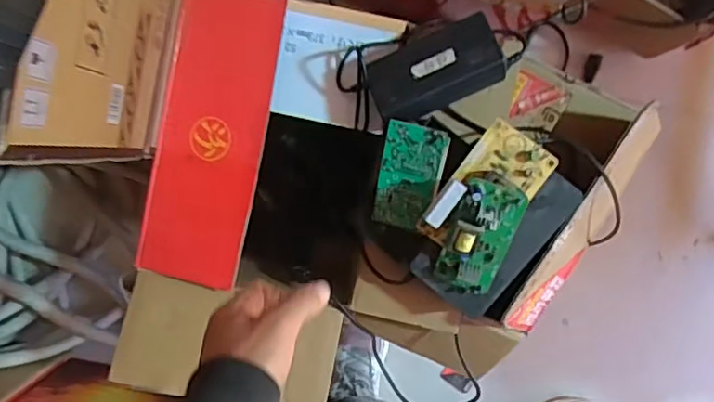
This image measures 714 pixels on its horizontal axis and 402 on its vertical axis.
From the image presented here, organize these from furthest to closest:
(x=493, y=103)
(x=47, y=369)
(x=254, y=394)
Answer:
1. (x=47, y=369)
2. (x=493, y=103)
3. (x=254, y=394)

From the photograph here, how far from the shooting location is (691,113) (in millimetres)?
1022

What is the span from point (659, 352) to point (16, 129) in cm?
106.6

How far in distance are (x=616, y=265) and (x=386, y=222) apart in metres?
0.546

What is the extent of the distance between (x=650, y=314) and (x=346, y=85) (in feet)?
2.321

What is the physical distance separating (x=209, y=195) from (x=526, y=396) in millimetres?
685

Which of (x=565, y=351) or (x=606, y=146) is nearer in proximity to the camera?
(x=606, y=146)

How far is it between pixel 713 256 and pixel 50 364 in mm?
1152

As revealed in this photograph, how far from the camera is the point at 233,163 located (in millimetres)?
745

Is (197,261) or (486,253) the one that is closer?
(486,253)

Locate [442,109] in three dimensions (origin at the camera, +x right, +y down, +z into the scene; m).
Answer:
(0.101, -0.109, 0.721)

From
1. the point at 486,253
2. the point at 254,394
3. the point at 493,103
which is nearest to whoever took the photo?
the point at 254,394

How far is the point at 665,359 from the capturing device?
108.2 centimetres

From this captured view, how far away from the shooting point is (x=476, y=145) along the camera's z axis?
0.674 metres

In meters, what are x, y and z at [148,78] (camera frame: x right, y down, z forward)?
(-0.243, -0.142, 0.687)

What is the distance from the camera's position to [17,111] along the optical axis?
1.422ft

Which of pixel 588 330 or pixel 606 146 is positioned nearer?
pixel 606 146

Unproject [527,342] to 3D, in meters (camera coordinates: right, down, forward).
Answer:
(0.301, 0.250, 1.075)

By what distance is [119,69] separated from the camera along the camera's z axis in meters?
0.607

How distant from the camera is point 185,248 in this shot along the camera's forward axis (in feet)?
2.481

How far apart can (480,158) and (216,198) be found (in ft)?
1.067

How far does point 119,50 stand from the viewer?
59.8 centimetres

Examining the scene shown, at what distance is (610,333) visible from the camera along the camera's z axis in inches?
42.02
